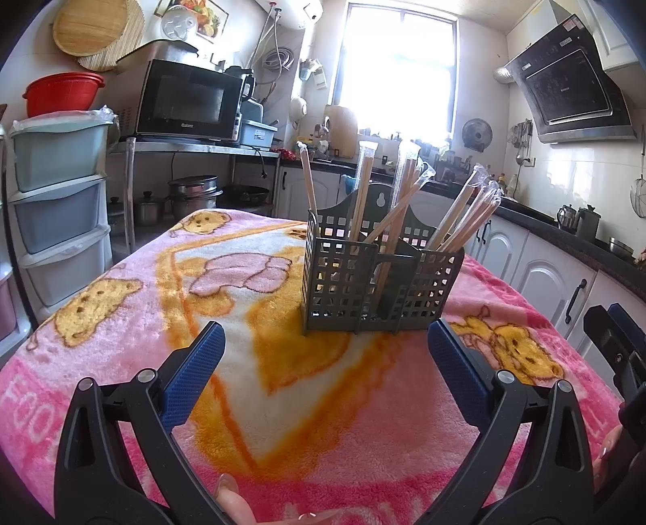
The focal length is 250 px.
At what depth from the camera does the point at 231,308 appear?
0.278m

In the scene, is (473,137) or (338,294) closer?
(338,294)

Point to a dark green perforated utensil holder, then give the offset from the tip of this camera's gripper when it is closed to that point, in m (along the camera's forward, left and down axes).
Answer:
(379,282), offset (0.130, -0.061, -0.008)

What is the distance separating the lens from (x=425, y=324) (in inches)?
11.38

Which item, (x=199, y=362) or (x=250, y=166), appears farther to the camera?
(x=250, y=166)

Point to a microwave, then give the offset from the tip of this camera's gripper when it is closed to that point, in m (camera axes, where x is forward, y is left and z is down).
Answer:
(185, 100), offset (0.487, 0.457, -0.559)

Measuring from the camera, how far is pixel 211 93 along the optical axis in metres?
0.683

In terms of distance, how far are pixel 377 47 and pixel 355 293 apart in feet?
8.488

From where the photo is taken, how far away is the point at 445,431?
0.492ft

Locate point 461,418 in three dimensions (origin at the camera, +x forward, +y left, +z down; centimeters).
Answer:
(16.1, -12.4, 14.4)

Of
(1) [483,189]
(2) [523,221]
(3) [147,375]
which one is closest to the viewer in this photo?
(3) [147,375]

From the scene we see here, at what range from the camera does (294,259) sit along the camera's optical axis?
44.3 centimetres

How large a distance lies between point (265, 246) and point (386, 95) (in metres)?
2.130

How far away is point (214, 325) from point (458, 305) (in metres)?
0.361

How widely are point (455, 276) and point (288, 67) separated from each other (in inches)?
80.19

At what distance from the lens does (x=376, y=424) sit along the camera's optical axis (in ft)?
0.527

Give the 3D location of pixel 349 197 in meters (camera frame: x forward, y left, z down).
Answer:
(0.290, -0.032, -0.072)

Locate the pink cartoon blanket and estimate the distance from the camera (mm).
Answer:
(141,322), 215 mm

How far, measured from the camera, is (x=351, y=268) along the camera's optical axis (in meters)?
0.243

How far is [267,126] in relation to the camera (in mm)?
1355

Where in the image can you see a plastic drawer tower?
(60, 202)
